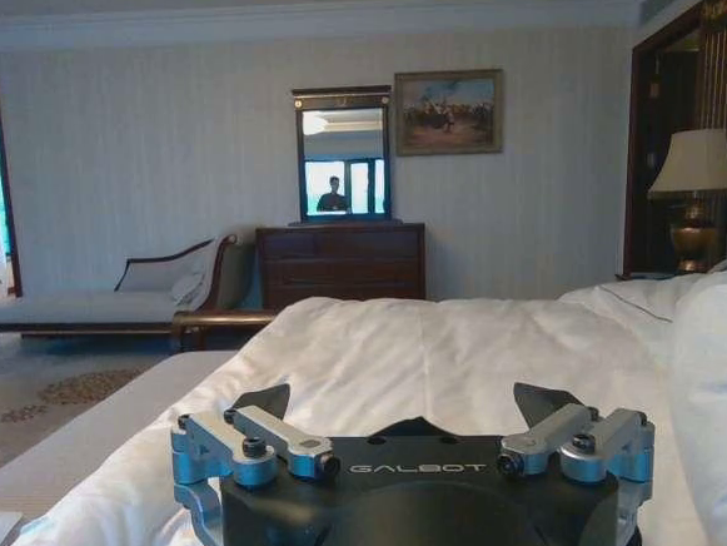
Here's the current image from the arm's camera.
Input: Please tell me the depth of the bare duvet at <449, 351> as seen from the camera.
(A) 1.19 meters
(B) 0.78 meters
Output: (A) 1.19 meters
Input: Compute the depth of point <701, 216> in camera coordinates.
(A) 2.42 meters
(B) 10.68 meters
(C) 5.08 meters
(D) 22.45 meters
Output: (A) 2.42 meters
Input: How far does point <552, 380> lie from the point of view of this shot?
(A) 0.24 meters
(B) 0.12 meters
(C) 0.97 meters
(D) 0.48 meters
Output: (C) 0.97 meters
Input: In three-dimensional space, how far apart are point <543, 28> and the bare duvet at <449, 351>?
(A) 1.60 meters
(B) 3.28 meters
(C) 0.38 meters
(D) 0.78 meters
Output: (B) 3.28 meters
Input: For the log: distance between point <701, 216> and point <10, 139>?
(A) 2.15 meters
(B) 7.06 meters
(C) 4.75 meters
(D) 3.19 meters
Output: (C) 4.75 meters
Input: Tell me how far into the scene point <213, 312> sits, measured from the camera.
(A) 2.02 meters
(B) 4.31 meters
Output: (A) 2.02 meters
